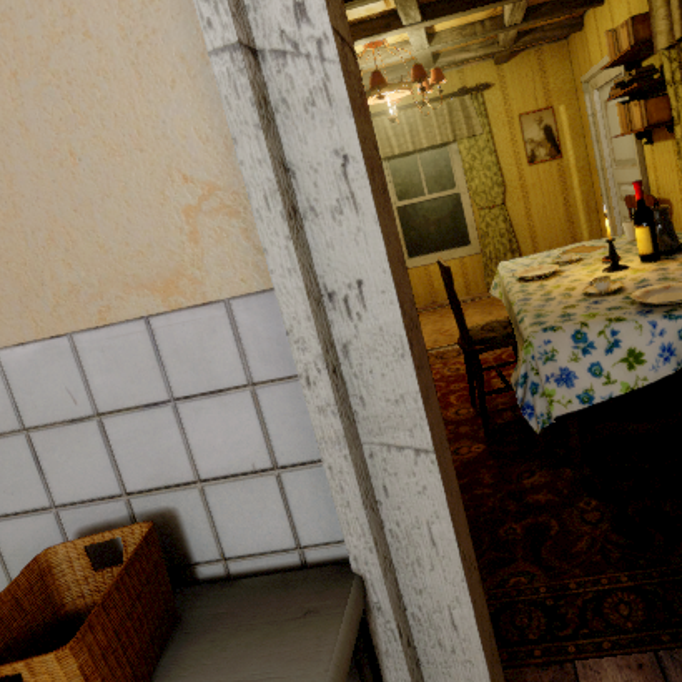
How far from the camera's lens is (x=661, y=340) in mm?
1980

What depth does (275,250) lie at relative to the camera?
3.19 ft

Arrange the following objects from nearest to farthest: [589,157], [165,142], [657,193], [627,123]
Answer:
1. [165,142]
2. [627,123]
3. [657,193]
4. [589,157]

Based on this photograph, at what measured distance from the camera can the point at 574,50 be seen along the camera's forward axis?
17.8 feet

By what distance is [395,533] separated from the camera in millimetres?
1155

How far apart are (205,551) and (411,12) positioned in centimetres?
367

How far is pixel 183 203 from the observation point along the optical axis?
1047mm

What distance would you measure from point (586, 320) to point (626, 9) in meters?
3.18

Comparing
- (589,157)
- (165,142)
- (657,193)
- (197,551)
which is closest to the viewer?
(165,142)

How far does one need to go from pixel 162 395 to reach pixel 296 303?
382mm

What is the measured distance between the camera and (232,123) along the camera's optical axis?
92 centimetres

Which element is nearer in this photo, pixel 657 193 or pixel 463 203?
pixel 657 193

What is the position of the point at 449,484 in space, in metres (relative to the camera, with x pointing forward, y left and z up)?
(1.20, -0.25, -0.31)

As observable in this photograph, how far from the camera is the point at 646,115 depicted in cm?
321

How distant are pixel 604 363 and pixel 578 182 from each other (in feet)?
16.0

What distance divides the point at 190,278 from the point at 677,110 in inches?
127

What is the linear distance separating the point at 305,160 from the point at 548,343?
1.60m

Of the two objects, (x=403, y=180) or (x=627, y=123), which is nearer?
(x=627, y=123)

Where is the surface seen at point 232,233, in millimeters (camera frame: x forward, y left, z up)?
(1044, 203, 213)

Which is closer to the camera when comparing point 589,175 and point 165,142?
point 165,142

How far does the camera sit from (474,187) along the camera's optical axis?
20.6 ft

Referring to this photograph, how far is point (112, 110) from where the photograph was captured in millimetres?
1024

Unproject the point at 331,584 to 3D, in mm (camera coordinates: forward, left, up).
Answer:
(1130, 7, -468)
